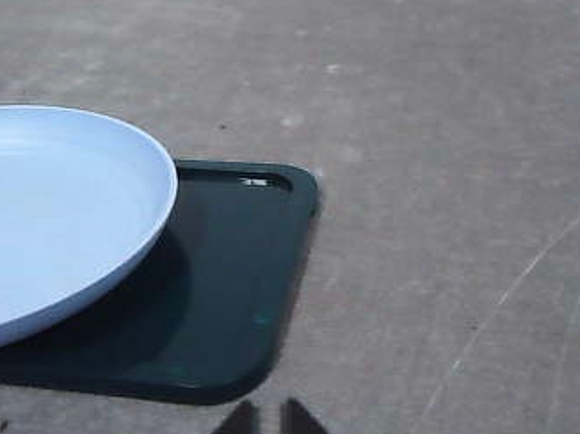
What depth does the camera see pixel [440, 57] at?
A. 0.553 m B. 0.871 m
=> A
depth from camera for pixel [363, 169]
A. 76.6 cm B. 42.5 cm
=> B
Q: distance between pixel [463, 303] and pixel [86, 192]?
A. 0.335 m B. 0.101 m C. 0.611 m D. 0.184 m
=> D
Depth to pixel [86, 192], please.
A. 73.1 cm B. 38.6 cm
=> B
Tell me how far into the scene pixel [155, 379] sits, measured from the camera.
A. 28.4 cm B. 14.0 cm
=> A
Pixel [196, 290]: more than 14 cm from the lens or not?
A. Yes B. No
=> A
